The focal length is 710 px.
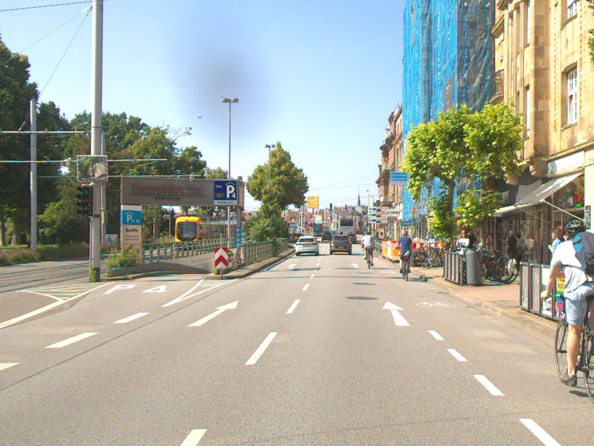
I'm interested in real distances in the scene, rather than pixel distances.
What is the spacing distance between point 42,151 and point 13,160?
255 cm

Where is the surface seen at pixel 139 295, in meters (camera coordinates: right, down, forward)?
(-4.39, 1.94, 20.28)

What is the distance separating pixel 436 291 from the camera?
2097 cm

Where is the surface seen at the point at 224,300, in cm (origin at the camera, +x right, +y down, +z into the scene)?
(-183, 186, 1814)

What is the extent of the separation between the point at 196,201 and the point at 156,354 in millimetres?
23493

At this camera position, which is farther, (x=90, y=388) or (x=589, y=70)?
(x=589, y=70)

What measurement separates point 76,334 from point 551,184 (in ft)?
62.5

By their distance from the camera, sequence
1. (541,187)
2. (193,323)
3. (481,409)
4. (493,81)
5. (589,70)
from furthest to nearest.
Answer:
1. (493,81)
2. (541,187)
3. (589,70)
4. (193,323)
5. (481,409)

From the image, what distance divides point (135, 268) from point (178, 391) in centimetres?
2477

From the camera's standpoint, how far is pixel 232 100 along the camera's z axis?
204 ft

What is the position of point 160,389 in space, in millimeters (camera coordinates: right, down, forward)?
(-1410, 1653, 7535)

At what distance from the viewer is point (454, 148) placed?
25.1 metres

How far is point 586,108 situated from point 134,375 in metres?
19.7

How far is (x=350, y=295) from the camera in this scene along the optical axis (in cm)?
1862

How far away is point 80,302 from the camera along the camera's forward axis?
61.4 feet

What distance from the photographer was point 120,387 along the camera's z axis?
7760mm

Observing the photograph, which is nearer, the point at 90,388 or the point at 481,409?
the point at 481,409

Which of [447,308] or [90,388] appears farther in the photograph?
[447,308]

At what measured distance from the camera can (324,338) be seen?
11.0m

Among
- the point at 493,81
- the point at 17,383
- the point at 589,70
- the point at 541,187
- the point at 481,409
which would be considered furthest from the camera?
the point at 493,81

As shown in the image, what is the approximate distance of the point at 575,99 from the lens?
1004 inches

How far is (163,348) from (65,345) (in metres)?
1.69

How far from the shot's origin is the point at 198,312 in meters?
15.5
